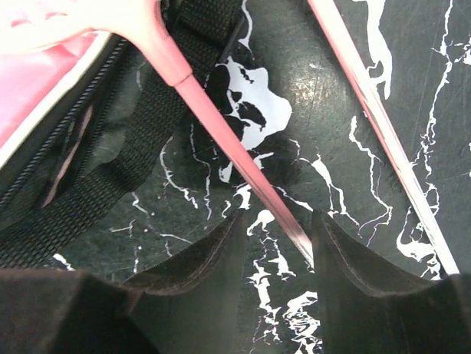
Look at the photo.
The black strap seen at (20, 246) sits 4 inches from the camera.
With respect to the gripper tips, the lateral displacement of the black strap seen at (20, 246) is 3 inches left.
